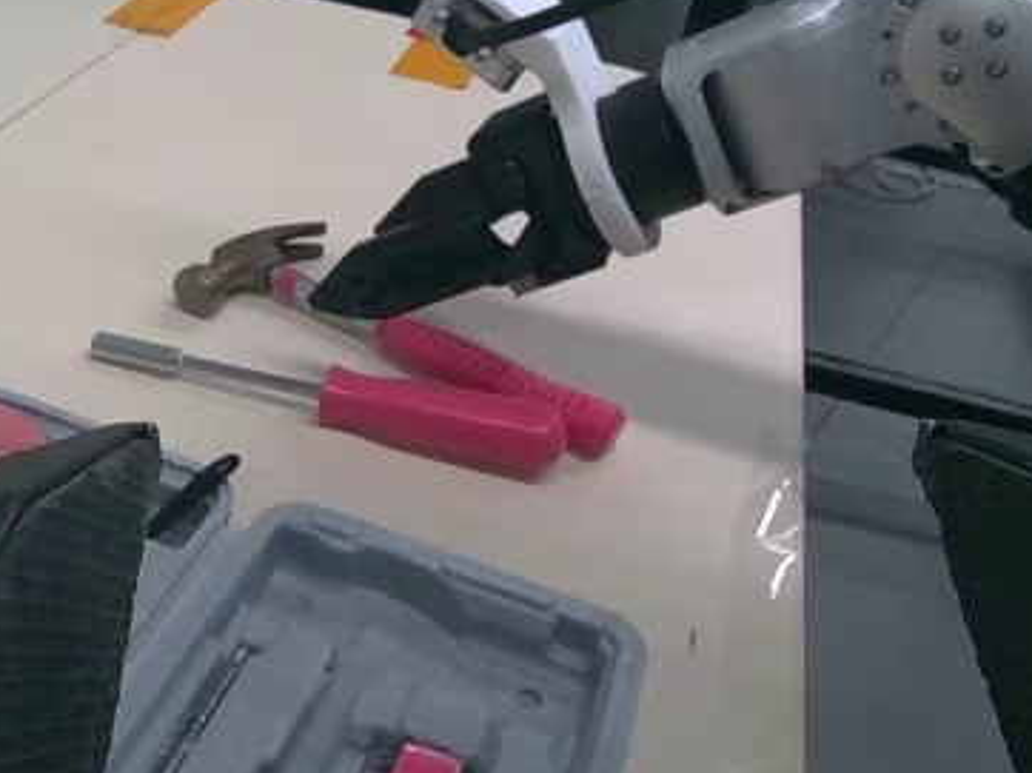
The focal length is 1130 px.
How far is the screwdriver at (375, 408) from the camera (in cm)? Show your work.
True size: about 17.2 cm
Endpoints: (93, 352), (565, 446)
Apparent size = sqrt((565 - 93)^2 + (446 - 352)^2) = 481 px
Depth = focal length * true size / apparent size = 1130 * 17.2 / 481 = 40.4 cm
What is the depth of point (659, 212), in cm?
38.5
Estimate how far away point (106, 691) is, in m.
0.088
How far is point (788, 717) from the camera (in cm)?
32.2
